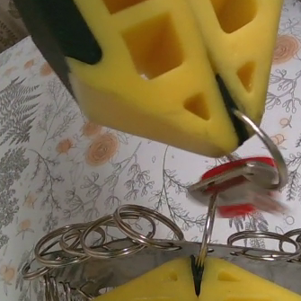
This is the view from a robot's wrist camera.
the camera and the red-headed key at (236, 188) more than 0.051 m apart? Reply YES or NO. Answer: YES
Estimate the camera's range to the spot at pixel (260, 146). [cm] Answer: The spot at pixel (260, 146) sits about 27.7 cm away.
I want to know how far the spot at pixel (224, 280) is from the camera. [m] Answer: It's roughly 0.078 m from the lens.
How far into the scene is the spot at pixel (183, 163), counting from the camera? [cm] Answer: It's 30.6 cm away.
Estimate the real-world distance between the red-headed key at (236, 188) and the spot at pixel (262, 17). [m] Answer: Somewhere around 0.047 m.
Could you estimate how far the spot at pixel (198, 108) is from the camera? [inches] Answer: Depth: 2.9 in.
